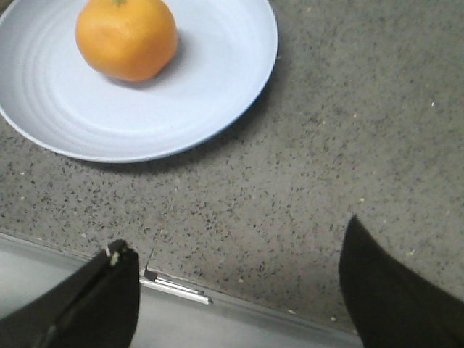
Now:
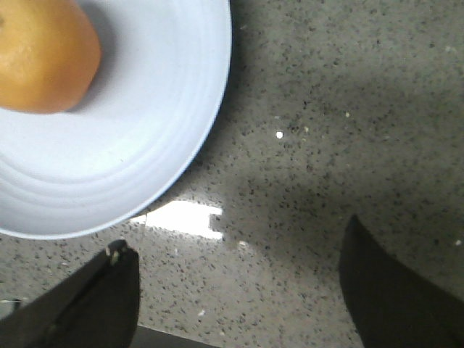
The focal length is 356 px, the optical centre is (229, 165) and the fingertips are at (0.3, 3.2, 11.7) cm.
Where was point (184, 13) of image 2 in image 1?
[238, 40]
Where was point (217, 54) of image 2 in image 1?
[262, 63]
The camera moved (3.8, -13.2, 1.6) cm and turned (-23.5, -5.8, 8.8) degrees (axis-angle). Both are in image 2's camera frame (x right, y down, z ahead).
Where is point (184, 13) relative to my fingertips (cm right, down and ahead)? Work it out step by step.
In image 1: (238, 40)
Lens distortion: small
With the camera's turn undone = (238, 40) rotated by (23.5, 5.8, -8.8) degrees = (244, -169)
Parallax in y = -169 − 13 = -182 px
Pixels from centre = -169 − 165 = -334 px
Depth = (focal length × move down − pixels from centre × move ahead) ÷ parallax = (356 × (-13.2) − (-334) × 1.6) ÷ (-182) = (-4699.2 − (-534.4)) ÷ (-182) = -4164.8 ÷ (-182) = 22.9 cm
Right of the camera = (x − centre x) × depth ÷ focal length = (184 − 229) × 22.9 ÷ 356 = -2.9 cm
Down from the camera = (y − centre y) × depth ÷ focal length = (13 − 165) × 22.9 ÷ 356 = -9.8 cm
Offset = (right, down, depth) − fingertips = (-2.9, -9.8, 22.9) − (0.3, 3.2, 11.7) = (-3.2, -13.0, 11.2) cm
Between the fingers? no
